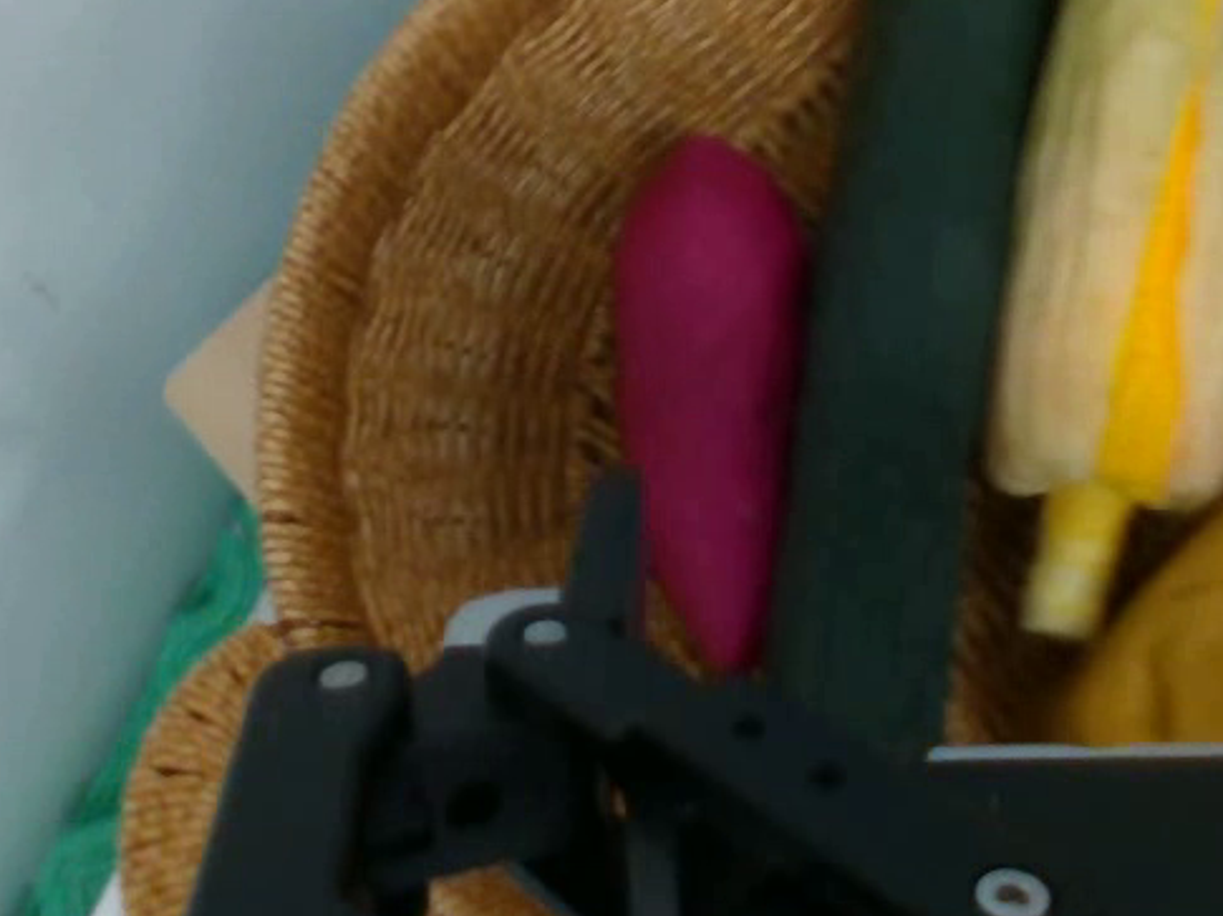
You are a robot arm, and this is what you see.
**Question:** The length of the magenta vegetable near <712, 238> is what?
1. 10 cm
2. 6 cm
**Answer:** 1

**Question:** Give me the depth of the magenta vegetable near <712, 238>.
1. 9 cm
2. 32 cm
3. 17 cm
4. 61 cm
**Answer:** 2

